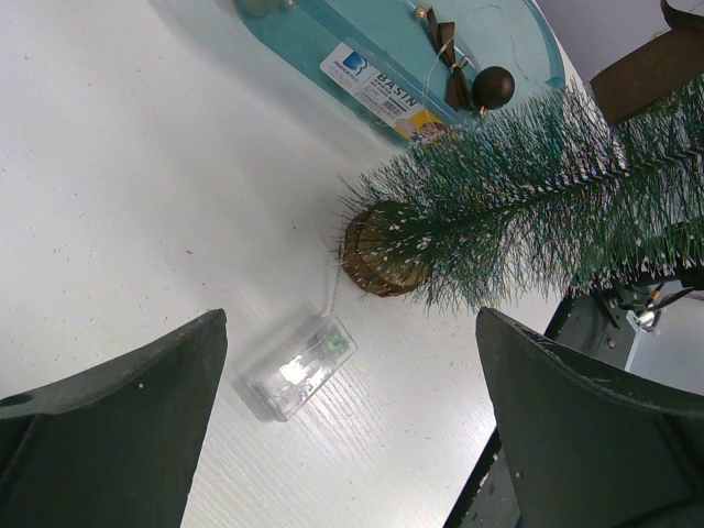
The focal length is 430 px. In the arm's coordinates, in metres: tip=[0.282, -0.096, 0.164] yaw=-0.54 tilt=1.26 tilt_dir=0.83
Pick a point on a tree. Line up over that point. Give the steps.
Tree: at (546, 198)
Going straight down, the gripper lands at: (223, 361)
Error right in the picture ≈ 0.134 m
Error up in the picture ≈ 0.084 m
Picture right, in the arm's axes = (cos(yaw), sin(yaw)) = (cos(-0.54), sin(-0.54)) = (0.858, -0.514)
Picture up, in the arm's axes = (-sin(yaw), cos(yaw)) = (0.514, 0.858)
Move = error right * picture right + error up * picture up = 0.134 * (0.858, -0.514) + 0.084 * (0.514, 0.858) = (0.158, 0.003) m
Goal = tip + move = (0.282, -0.096) + (0.158, 0.003) = (0.440, -0.093) m
Distance to move = sqrt(0.158^2 + 0.003^2) = 0.158 m
Lined up before moving (within 0.02 m)? 0.158 >= 0.02, so no
